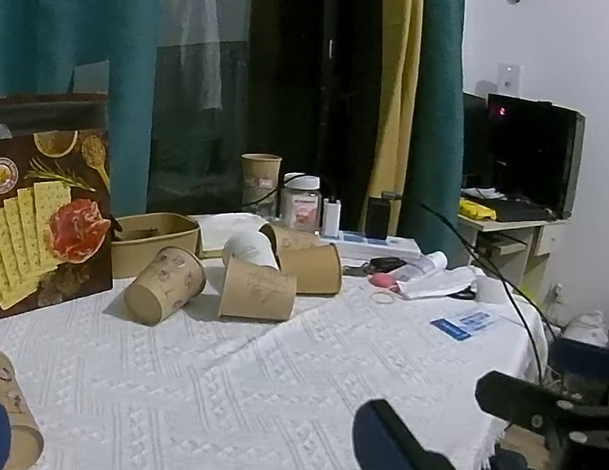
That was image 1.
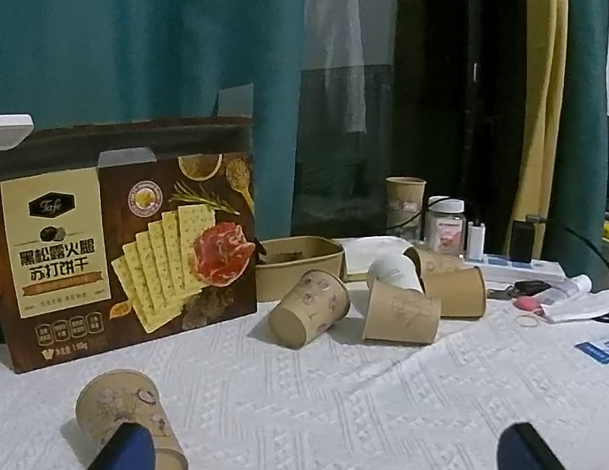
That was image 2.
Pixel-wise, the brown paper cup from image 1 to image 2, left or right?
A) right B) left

A

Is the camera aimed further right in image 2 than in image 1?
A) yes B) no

B

